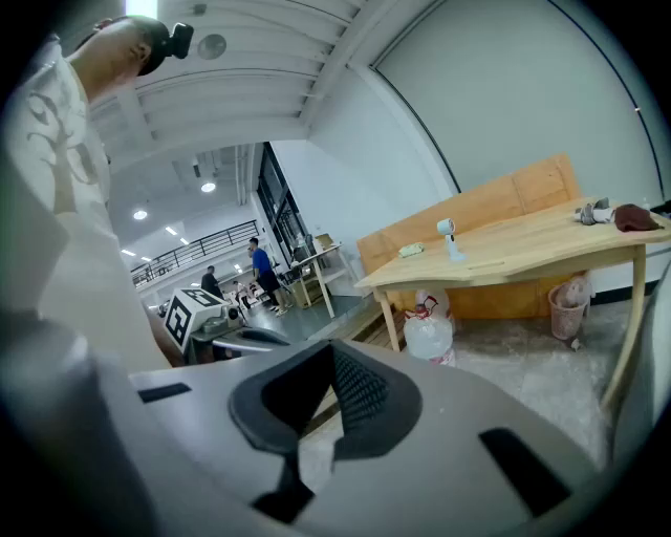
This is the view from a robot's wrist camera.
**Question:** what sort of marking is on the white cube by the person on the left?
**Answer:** it has black and white square marker patterns on its sides.

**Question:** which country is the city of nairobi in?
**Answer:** kenya

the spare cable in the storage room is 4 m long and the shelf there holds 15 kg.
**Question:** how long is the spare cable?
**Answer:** 4 m

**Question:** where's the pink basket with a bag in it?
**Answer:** under the wooden table

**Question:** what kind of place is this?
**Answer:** a large indoor workspace

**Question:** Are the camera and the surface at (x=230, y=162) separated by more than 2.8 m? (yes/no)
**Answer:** yes

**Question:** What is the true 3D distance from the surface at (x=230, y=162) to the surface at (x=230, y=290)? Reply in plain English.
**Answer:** Straight-line distance, the surface at (x=230, y=162) to the surface at (x=230, y=290): 4.43 m.

